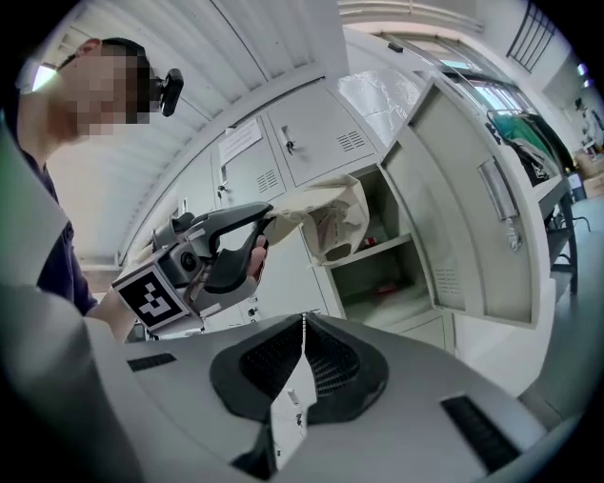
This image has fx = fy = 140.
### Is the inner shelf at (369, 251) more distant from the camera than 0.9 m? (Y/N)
N.

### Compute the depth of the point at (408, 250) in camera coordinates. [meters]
0.471 m.

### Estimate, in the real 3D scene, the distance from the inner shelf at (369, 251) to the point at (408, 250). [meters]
0.226 m.

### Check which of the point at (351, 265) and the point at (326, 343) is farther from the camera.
The point at (351, 265).

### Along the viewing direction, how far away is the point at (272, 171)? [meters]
0.439 m.

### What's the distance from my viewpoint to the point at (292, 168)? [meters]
0.418 m.

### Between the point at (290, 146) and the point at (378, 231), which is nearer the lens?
The point at (290, 146).

